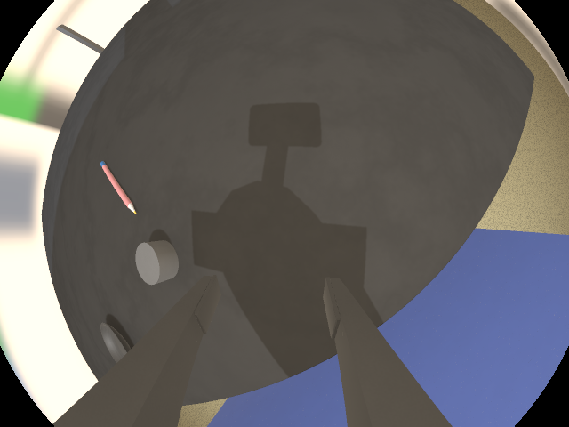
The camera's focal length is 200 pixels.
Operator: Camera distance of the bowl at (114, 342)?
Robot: about 19.5 centimetres
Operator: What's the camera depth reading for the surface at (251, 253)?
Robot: about 13.8 centimetres
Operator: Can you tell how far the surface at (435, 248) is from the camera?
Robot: about 10.7 centimetres
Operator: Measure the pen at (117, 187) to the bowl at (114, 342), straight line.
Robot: about 27.7 centimetres
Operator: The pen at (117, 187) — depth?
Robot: about 17.6 centimetres
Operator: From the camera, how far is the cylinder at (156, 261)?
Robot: about 13.3 centimetres
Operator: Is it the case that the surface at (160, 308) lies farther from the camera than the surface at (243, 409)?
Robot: nope
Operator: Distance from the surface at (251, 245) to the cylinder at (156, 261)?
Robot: about 8.2 centimetres
